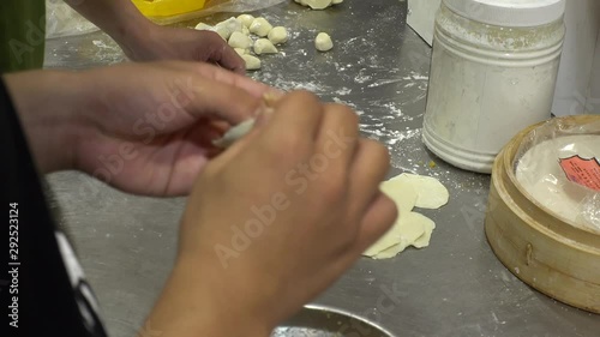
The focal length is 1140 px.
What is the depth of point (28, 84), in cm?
95.3
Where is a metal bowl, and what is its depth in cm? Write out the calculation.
Position in the image: (329, 324)
Edge pixels: (275, 329), (393, 335)
Size in the image = √((393 - 275)² + (335 - 329)²) = 118 px
True size ≈ 13.0 cm
Distance from the camera = focal length × true size / size in the image = 1140 × 13.0 / 118 = 125.6 cm
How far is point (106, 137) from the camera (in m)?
1.00
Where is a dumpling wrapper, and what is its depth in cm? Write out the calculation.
Position in the image: (403, 236)
Edge pixels: (366, 256), (432, 221)
Size in the image = √((432 - 366)² + (256 - 221)²) = 75 px
True size ≈ 8.8 cm
Distance from the camera = focal length × true size / size in the image = 1140 × 8.8 / 75 = 133.8 cm
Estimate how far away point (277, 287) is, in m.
0.88
